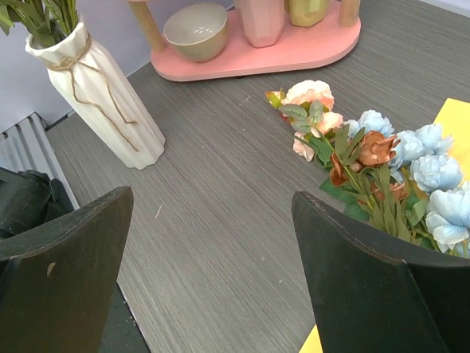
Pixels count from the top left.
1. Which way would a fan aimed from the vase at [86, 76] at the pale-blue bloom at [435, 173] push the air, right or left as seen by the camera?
Right.
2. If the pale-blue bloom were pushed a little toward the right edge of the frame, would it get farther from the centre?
Yes.
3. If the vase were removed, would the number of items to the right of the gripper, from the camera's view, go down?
No.
